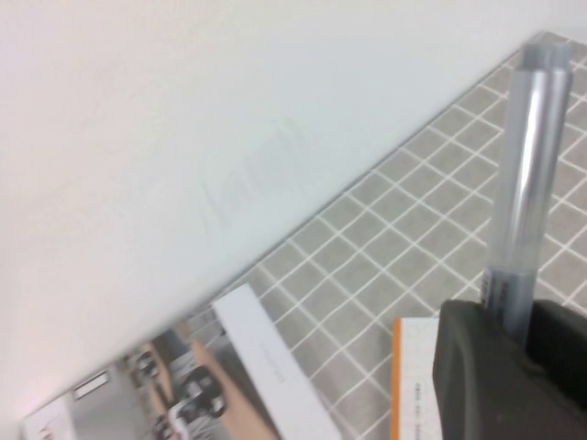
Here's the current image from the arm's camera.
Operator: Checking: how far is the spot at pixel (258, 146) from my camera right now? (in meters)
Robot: 0.566 meters.
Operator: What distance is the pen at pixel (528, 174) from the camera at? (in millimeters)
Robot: 102 millimeters.
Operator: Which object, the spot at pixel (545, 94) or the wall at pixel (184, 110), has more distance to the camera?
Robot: The wall at pixel (184, 110).
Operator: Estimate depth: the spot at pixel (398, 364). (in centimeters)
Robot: 53.2 centimeters.
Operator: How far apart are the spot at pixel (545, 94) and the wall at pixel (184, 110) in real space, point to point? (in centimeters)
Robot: 42.0 centimeters.
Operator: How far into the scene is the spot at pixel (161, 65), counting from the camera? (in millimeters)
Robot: 448 millimeters.
